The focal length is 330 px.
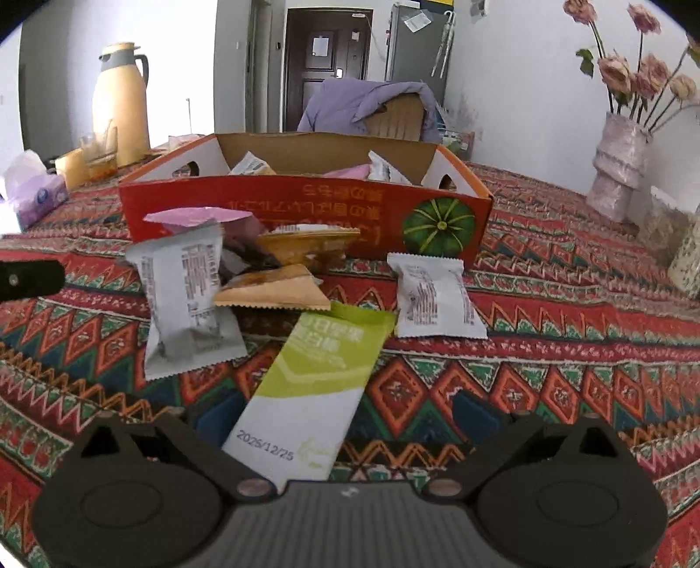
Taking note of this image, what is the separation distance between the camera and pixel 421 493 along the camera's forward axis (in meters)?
0.056

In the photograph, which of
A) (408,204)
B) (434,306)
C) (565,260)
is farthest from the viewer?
(565,260)

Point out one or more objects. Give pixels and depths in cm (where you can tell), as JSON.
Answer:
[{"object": "white packet", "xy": [433, 297], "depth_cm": 20.8}, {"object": "tan packet", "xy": [276, 292], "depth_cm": 17.6}, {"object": "long green-and-white packet", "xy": [306, 380], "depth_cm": 14.3}, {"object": "pink packet", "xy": [197, 216], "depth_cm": 17.8}, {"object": "red cardboard box", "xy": [280, 218]}, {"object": "grey packet", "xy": [184, 301], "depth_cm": 16.7}]

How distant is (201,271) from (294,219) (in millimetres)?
99

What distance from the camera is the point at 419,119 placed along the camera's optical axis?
1.048 meters

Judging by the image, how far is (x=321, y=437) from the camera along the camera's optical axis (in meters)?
0.119

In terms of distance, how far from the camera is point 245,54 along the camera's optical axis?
2403 millimetres

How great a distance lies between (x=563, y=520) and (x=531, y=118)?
1.526 metres

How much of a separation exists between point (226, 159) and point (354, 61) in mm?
4540

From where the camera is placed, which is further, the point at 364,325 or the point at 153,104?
the point at 153,104

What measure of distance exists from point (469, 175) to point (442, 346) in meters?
0.182

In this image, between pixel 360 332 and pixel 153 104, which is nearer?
pixel 360 332

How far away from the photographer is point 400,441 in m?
0.148

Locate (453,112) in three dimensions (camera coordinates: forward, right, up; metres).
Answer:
(2.183, 0.836, 1.665)

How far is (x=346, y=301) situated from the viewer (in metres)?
0.227

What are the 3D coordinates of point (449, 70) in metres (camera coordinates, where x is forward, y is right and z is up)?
(2.243, 0.896, 2.247)

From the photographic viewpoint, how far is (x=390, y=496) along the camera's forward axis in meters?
0.054

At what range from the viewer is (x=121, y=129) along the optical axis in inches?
19.32
